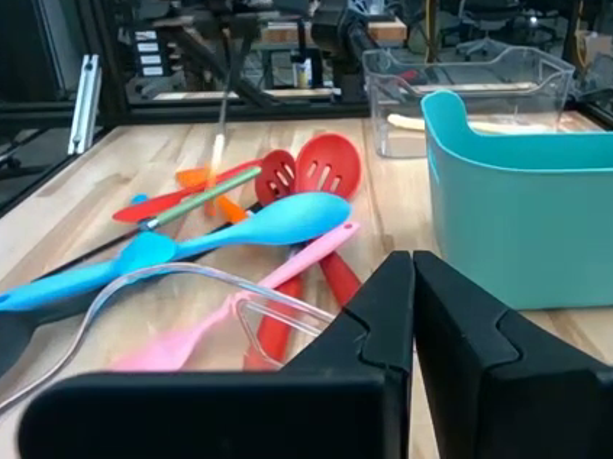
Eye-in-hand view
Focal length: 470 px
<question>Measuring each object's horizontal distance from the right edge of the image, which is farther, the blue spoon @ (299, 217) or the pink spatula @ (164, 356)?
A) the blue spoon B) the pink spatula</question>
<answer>B</answer>
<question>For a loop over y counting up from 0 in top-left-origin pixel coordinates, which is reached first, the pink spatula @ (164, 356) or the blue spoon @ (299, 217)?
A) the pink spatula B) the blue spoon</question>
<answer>B</answer>
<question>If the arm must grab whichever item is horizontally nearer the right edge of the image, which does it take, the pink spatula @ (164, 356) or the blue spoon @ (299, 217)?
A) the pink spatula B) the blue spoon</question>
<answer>B</answer>
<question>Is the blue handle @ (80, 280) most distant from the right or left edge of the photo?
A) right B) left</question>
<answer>A</answer>
